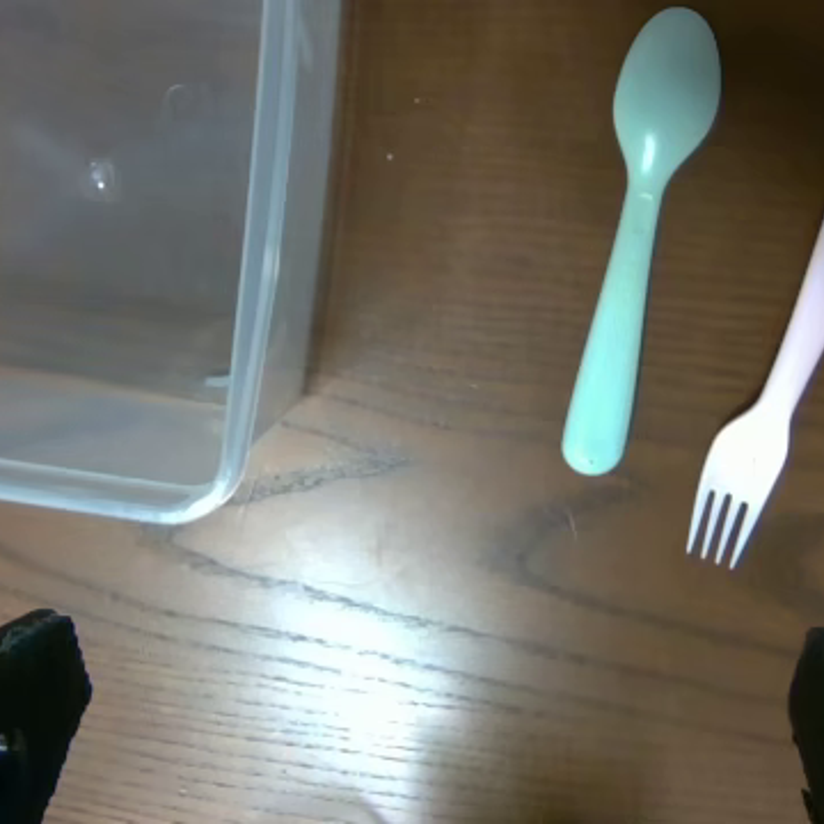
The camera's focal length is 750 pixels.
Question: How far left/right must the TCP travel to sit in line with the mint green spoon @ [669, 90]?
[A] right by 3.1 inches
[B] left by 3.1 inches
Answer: [A] right by 3.1 inches

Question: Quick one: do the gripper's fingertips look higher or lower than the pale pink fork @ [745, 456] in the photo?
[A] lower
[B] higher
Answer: [A] lower

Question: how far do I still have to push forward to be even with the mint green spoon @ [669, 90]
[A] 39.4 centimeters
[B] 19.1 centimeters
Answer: [B] 19.1 centimeters

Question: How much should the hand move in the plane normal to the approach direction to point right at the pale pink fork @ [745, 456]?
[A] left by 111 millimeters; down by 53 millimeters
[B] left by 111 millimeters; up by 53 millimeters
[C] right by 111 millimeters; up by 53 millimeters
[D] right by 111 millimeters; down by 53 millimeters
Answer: [D] right by 111 millimeters; down by 53 millimeters

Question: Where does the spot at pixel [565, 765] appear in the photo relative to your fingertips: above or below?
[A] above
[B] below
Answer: [B] below

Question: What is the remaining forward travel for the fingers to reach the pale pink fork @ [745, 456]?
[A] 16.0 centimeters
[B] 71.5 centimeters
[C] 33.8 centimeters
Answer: [A] 16.0 centimeters

